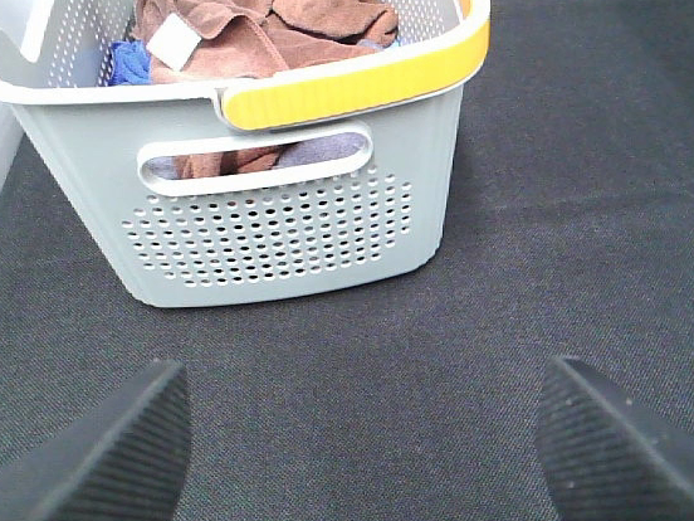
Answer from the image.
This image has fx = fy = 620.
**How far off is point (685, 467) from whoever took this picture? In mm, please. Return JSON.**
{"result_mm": 80}

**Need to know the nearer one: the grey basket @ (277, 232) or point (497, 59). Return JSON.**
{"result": "grey basket @ (277, 232)"}

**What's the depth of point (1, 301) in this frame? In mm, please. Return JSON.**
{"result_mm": 455}

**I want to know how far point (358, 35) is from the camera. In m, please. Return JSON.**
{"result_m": 0.548}

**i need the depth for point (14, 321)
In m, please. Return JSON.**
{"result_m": 0.443}

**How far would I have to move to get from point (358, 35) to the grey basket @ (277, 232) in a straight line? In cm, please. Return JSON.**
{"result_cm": 25.5}

